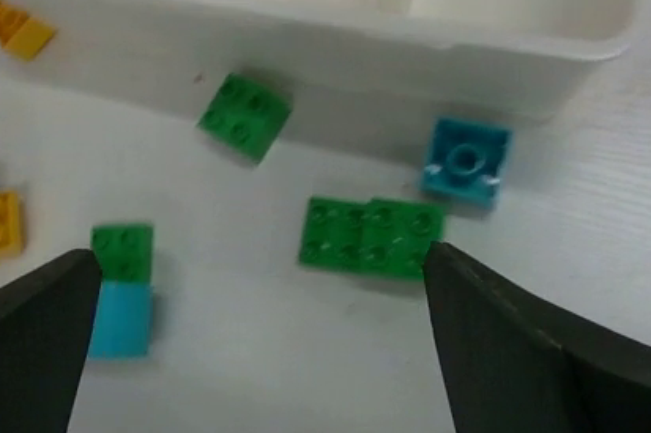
Which way in the image should the green brick at 333,222 be dragged so it ends up nearer the cyan lego at 465,158, left or right? -> right
Which side of the cyan lego at 465,158, right or left as the camera sees it, would you poke so that it slides closer to the green lego at 245,115? -> right
A caption banner slides in from one edge of the photo. From which edge, top or bottom, must it come to cover the green lego at 245,115 before the green brick at 333,222? -> top
